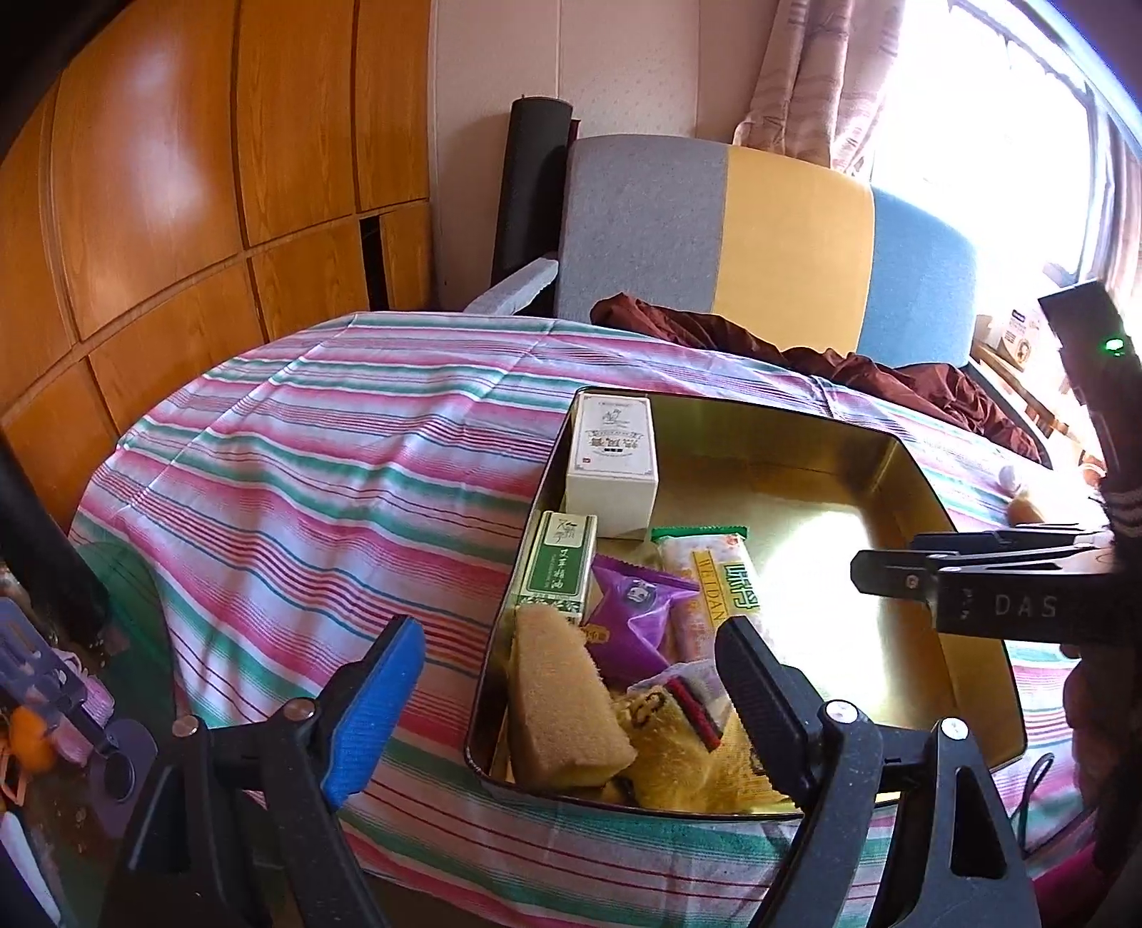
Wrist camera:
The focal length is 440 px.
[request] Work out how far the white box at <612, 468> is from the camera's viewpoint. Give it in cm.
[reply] 24.7 centimetres
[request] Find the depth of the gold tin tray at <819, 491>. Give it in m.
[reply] 0.311 metres
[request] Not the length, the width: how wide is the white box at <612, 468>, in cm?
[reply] 5.1 centimetres
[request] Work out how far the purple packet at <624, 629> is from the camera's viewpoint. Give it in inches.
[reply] 7.3 inches
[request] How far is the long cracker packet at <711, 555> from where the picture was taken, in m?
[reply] 0.236 metres
